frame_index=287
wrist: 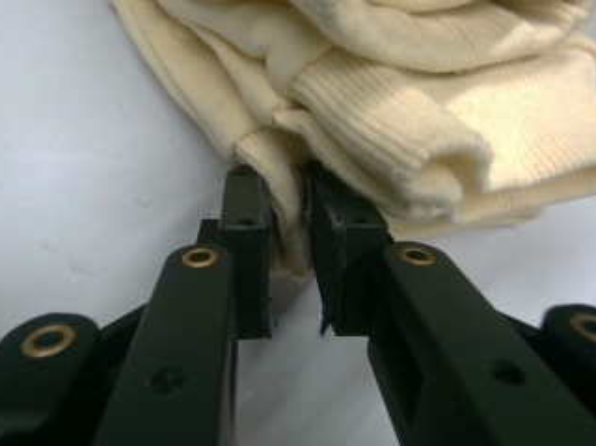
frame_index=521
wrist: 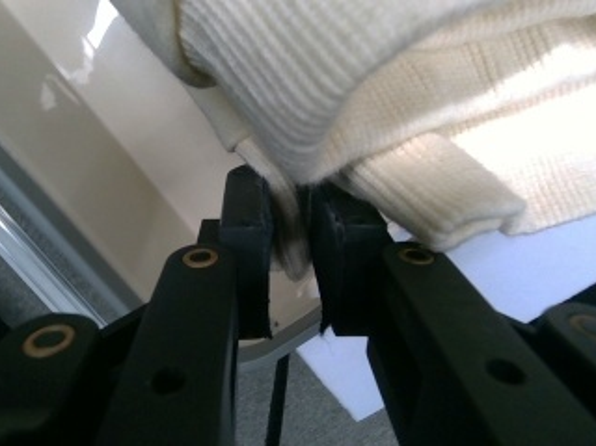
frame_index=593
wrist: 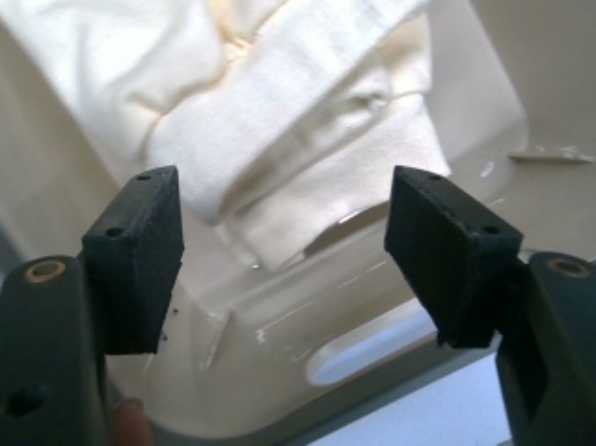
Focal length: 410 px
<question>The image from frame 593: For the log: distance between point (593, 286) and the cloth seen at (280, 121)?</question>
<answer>8.4 cm.</answer>
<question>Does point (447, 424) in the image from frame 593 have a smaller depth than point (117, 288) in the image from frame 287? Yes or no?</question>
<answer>No.</answer>
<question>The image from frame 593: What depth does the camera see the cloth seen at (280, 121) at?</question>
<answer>12.1 cm.</answer>
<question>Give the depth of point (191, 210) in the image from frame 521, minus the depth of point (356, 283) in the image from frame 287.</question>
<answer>14.7 cm.</answer>
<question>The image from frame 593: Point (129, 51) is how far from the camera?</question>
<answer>11.5 cm.</answer>
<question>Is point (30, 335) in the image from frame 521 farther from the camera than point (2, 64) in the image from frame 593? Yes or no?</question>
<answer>No.</answer>
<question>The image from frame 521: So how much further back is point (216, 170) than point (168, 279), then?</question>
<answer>14.6 cm.</answer>
